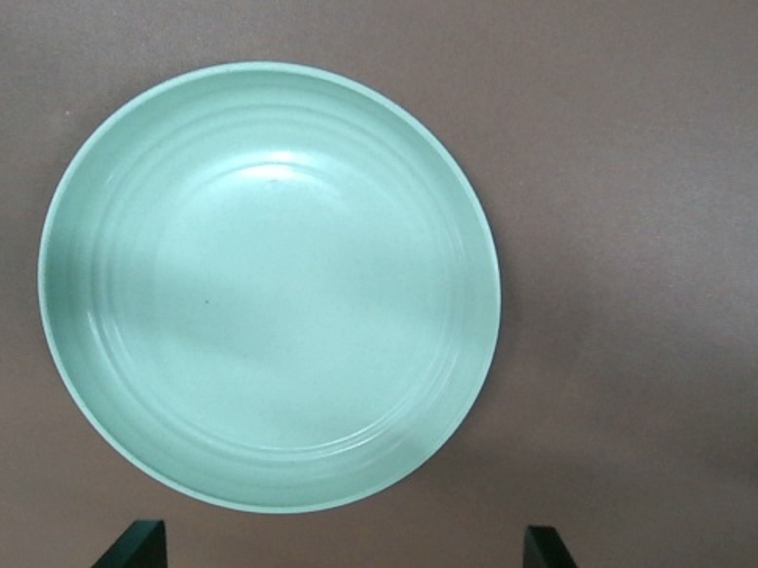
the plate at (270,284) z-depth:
282 millimeters
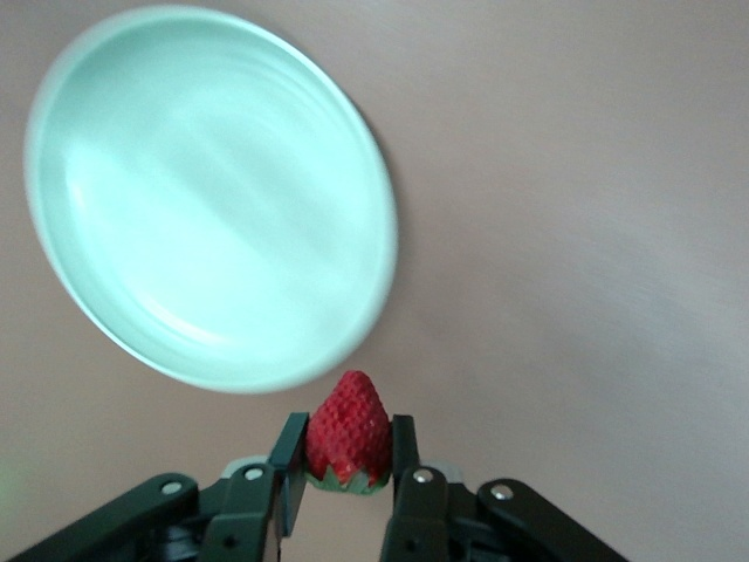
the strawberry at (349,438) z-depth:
137 millimeters
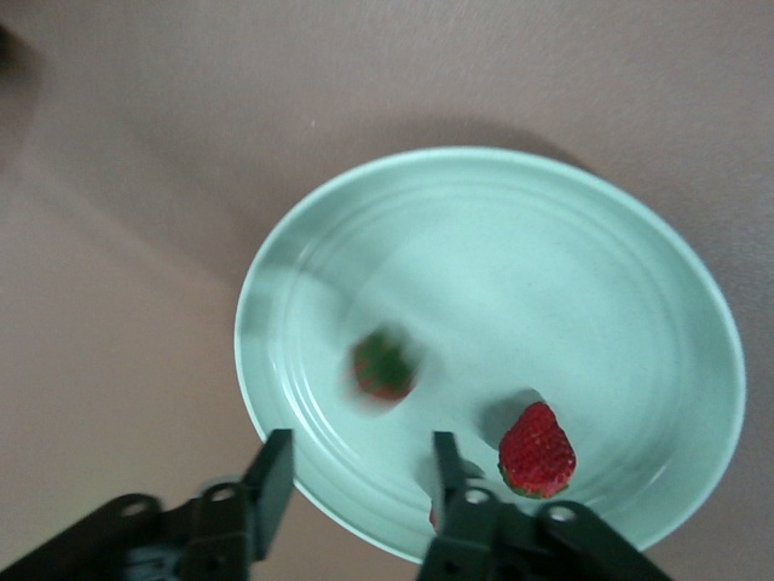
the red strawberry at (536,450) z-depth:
192 millimeters
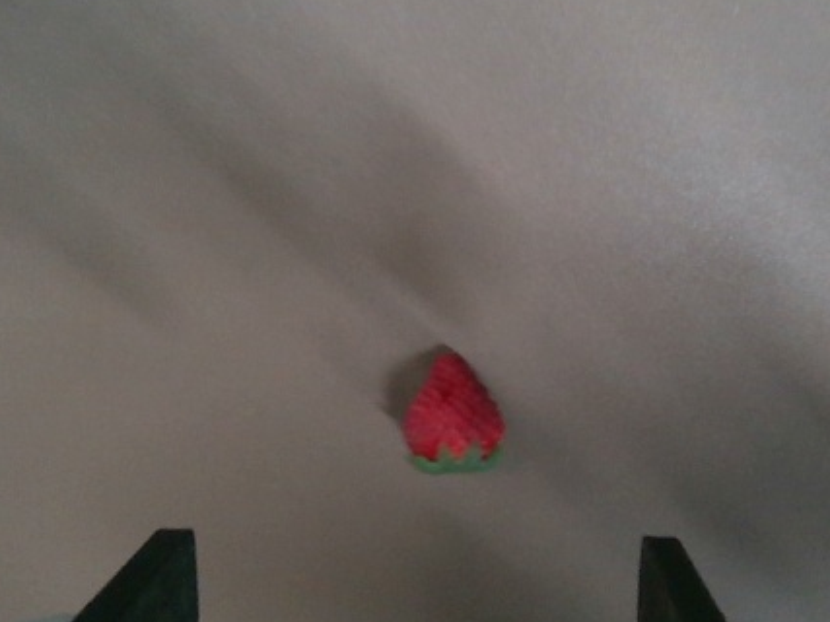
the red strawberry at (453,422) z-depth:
226 millimeters
